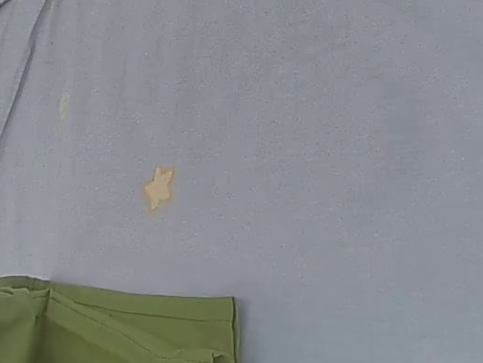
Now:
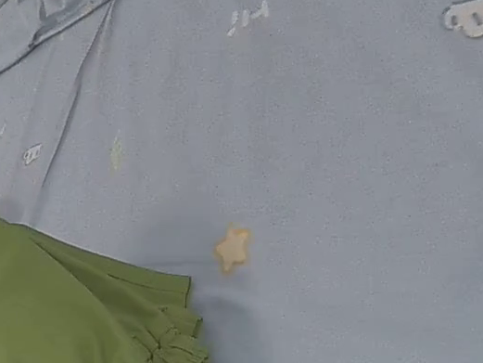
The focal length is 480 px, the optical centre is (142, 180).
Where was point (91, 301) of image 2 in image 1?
moved
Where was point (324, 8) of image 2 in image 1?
out of view
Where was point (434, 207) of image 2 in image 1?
[341, 135]
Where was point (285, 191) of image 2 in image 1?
[207, 130]
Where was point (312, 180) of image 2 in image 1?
[231, 117]
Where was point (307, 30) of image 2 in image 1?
out of view
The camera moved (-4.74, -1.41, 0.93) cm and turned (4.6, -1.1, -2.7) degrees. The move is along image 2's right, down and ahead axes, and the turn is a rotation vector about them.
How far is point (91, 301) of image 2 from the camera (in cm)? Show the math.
Match in image 1: it moved, so can't triangulate
Depth by eye ~ 30.0 cm
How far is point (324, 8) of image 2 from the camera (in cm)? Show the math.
Match in image 1: out of view, so can't triangulate
Depth by eye ~ 38.0 cm
